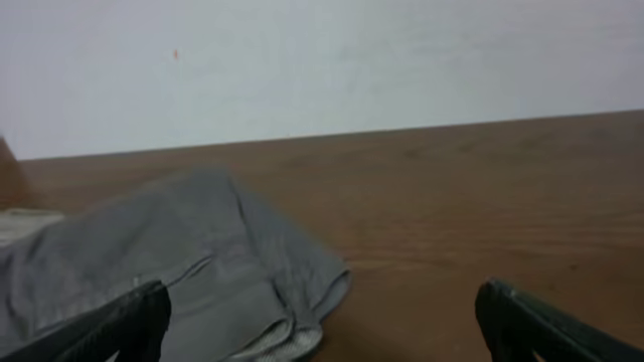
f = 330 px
Camera view: the grey cloth at (x=188, y=234) left or right of the gripper?
Answer:
left
Report the depth value at the grey cloth at (x=188, y=234). Measure in inches.
Answer:
11.5 in
